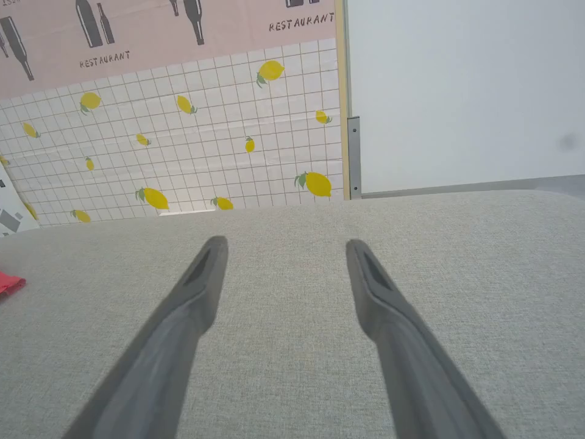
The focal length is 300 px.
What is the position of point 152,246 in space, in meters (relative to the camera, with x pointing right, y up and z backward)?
(-0.197, -0.037, -0.415)

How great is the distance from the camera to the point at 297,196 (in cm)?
101.6

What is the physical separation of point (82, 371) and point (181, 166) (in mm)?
844

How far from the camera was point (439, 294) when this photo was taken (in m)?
0.28

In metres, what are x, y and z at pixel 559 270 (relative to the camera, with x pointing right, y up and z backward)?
(0.256, -0.049, -0.295)

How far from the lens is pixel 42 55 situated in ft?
2.82

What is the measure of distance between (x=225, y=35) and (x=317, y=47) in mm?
256

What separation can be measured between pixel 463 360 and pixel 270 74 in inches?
33.00

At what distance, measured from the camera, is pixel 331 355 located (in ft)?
0.76

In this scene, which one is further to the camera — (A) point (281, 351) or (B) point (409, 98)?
(B) point (409, 98)

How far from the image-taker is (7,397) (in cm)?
22.8

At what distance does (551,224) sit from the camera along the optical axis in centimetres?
37.1

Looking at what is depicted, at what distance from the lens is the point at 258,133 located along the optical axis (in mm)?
934

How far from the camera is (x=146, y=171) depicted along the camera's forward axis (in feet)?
3.35

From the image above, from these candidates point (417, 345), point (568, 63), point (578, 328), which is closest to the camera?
point (417, 345)

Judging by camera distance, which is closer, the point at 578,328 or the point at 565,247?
the point at 578,328

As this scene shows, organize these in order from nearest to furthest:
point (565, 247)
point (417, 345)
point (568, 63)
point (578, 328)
point (417, 345) < point (578, 328) < point (565, 247) < point (568, 63)

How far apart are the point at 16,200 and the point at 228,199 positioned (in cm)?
88.2

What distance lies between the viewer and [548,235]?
0.35 m

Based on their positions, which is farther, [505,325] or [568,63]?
[568,63]

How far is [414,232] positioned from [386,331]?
319 millimetres

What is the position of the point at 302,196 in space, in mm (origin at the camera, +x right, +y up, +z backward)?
(36, 77, -1018)

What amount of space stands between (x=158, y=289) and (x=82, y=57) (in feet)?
3.02
